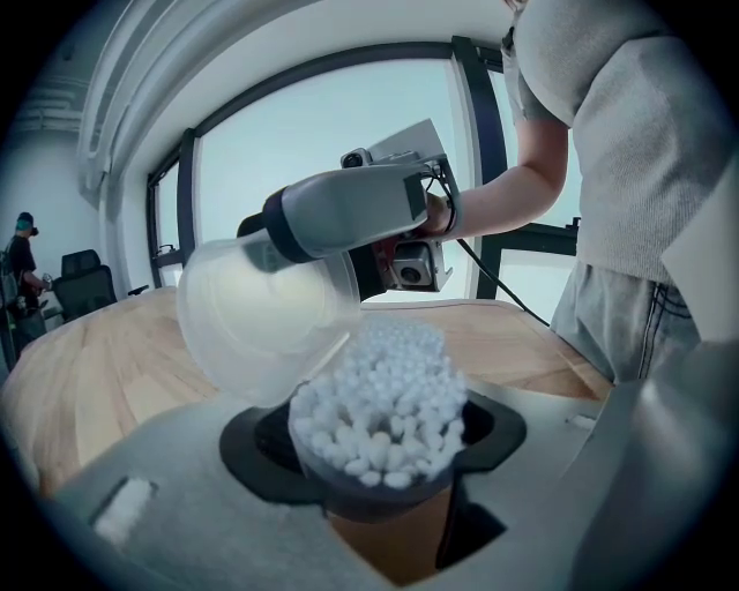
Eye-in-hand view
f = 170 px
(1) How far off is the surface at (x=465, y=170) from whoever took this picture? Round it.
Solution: 54 cm
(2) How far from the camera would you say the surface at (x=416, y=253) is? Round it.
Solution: 14 cm
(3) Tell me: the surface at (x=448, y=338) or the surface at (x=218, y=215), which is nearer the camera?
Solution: the surface at (x=448, y=338)
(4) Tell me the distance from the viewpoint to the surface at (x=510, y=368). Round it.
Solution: 14 cm
